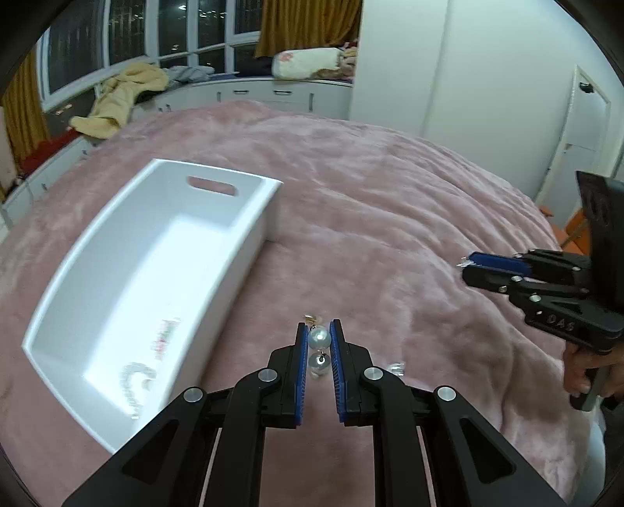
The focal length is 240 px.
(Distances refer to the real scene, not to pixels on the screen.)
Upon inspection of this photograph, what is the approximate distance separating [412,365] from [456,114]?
1249mm

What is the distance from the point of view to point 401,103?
35.93 inches

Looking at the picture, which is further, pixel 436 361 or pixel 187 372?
pixel 436 361

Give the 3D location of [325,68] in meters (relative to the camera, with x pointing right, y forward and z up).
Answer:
(0.064, 1.102, 1.253)

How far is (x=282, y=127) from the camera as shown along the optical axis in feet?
1.855

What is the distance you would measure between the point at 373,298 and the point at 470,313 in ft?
0.439

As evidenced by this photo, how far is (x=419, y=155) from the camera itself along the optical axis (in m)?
0.507

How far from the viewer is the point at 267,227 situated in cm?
30.1

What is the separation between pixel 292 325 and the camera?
0.248 metres

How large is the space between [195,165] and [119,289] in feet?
0.611

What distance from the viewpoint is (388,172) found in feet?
1.462

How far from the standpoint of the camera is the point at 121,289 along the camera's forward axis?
23.4cm

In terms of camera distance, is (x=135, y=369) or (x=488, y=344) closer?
(x=135, y=369)

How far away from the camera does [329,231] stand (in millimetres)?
333

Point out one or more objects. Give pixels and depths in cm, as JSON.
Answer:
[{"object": "pink plush bedspread", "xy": [389, 218], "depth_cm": 35.9}, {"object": "slot handle", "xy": [212, 187], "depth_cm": 28.8}]

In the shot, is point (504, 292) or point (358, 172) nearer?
point (504, 292)

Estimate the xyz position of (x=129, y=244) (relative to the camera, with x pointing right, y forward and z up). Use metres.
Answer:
(-0.234, 0.236, 0.031)

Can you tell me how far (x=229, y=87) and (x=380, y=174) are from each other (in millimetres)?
1724
